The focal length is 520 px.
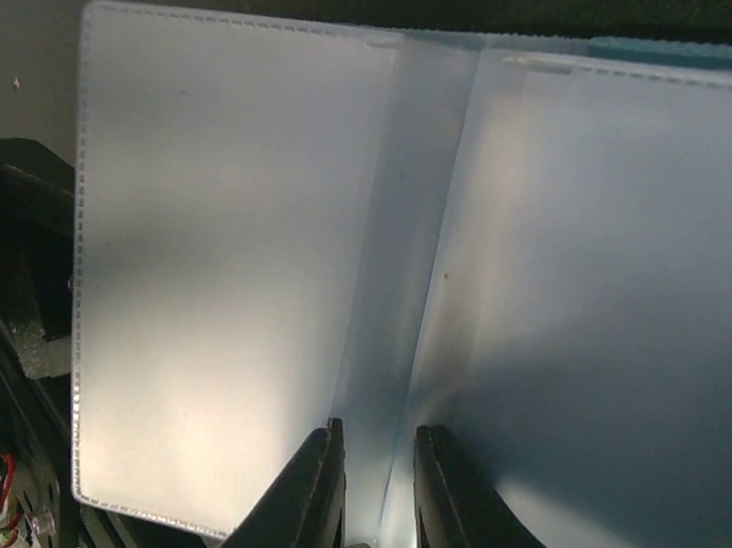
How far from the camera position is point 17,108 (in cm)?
24.8

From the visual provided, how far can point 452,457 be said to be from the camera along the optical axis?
7.9cm

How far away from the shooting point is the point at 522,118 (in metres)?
0.076

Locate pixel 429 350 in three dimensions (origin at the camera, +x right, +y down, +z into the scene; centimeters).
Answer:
(1.1, 1.4, 9.3)

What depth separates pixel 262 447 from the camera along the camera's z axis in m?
0.107

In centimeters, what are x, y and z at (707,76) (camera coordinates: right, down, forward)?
(4.2, -2.4, 6.3)

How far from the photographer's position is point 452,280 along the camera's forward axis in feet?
0.289

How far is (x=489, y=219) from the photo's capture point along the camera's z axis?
0.082 meters

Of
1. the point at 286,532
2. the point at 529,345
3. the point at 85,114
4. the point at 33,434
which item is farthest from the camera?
the point at 33,434

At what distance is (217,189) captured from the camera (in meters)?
0.097

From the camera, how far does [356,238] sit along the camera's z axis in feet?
0.303

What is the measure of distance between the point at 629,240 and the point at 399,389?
0.048 metres

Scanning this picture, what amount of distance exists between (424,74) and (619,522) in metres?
0.074

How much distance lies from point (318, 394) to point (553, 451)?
4.3 centimetres

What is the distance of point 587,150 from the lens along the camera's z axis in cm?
7.1

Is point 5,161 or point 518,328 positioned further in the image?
point 5,161

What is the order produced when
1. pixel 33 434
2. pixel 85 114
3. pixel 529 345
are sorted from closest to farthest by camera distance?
pixel 529 345 → pixel 85 114 → pixel 33 434

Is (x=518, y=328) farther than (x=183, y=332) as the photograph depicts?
No

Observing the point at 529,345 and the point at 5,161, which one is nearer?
the point at 529,345

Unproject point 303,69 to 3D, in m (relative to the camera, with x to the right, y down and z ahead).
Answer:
(-0.011, -0.035, 0.089)

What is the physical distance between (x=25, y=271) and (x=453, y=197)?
0.113m

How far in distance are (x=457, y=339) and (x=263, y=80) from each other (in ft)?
0.184
